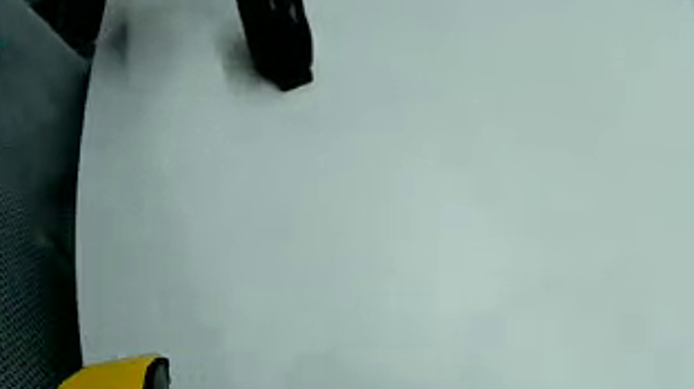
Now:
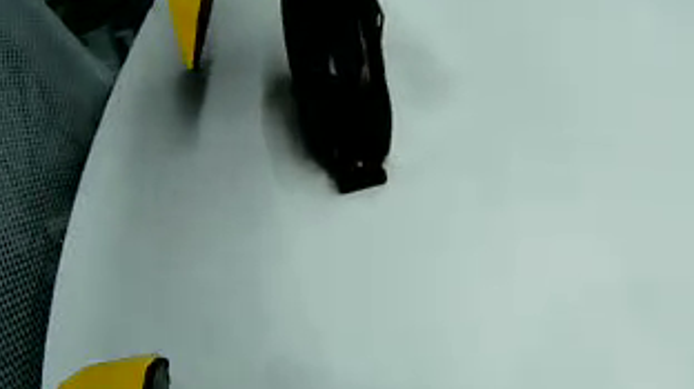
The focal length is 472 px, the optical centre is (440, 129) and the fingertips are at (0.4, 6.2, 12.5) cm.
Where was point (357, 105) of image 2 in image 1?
[290, 44]
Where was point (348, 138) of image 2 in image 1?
[286, 69]
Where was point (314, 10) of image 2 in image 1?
out of view
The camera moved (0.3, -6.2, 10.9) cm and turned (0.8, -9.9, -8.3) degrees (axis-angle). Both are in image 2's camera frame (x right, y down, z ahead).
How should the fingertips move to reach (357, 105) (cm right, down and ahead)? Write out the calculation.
In image 1: (290, 44)
Lens distortion: too large to triangulate
Depth by eye ≈ 22.1 cm
Right of the camera = (x − centre x) × depth / focal length = (357 − 440) × 22.1 / 472 = -3.9 cm
Down from the camera = (y − centre y) × depth / focal length = (105 − 129) × 22.1 / 472 = -1.1 cm
From the fingertips = (right, down, depth) − fingertips = (-3.9, -1.1, 22.1) − (0.4, 6.2, 12.5) = (-4.3, -7.3, 9.6) cm
Would closing now pinch that exact spot? no
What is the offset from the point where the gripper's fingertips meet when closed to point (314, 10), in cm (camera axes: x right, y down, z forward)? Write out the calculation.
In image 1: out of view, so can't triangulate
Depth by eye ≈ 22.0 cm
Right of the camera ≈ -6.2 cm
Down from the camera ≈ -5.9 cm
From the fingertips = (right, down, depth) − fingertips = (-6.2, -5.9, 22.0) − (0.4, 6.2, 12.5) = (-6.6, -12.1, 9.5) cm
Would closing now pinch that exact spot? no
